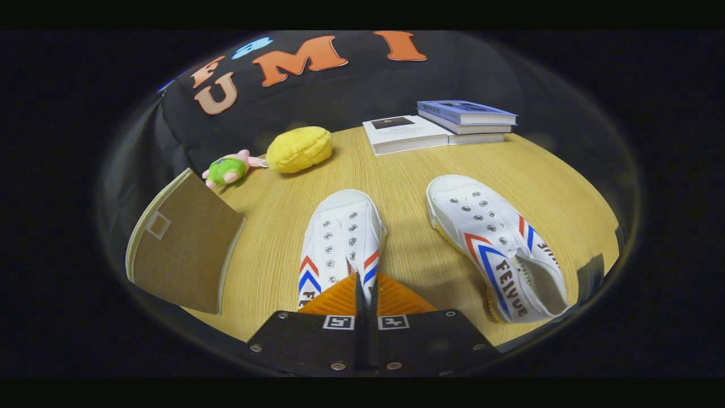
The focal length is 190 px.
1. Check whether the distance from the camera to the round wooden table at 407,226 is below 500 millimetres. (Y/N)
Y.
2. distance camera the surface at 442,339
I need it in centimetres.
5.2 centimetres.
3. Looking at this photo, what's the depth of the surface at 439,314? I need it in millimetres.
70 millimetres.
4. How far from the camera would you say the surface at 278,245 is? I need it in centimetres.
24.1 centimetres.
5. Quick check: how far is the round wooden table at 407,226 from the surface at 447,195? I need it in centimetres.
6.4 centimetres.
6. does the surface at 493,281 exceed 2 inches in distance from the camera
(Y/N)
Y.
